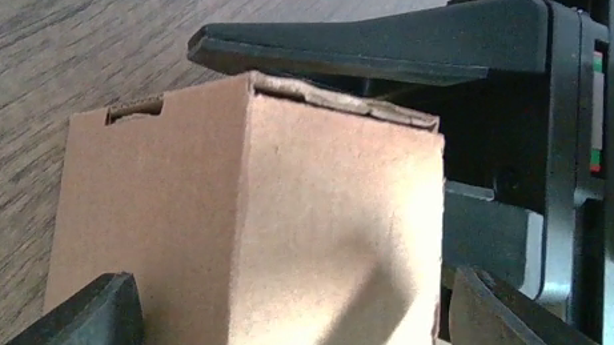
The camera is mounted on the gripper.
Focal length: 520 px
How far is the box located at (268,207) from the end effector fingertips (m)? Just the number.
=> 0.025
